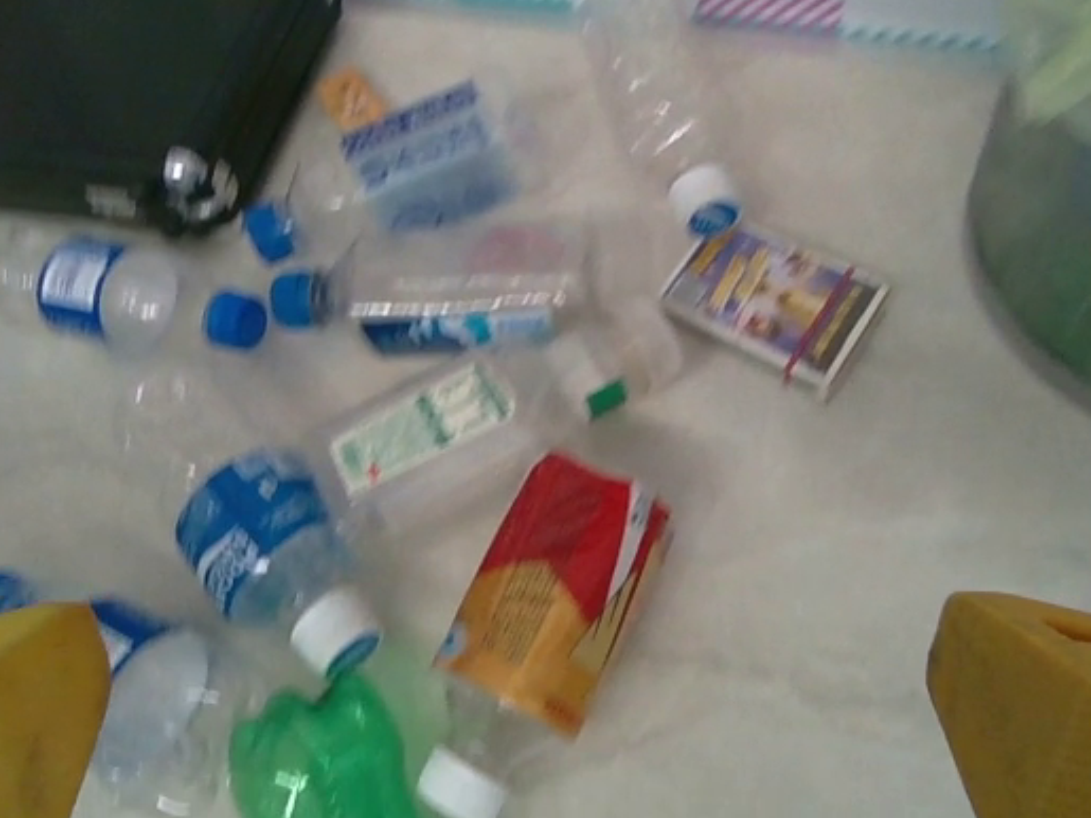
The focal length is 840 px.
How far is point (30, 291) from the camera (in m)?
0.43
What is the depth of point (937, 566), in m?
0.33
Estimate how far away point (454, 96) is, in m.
0.43
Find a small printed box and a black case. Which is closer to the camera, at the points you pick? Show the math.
Small printed box: at (793, 306), depth ≈ 37.6 cm
Black case: at (119, 83), depth ≈ 48.0 cm
Compare the depths: 37.6 < 48.0
Answer: small printed box
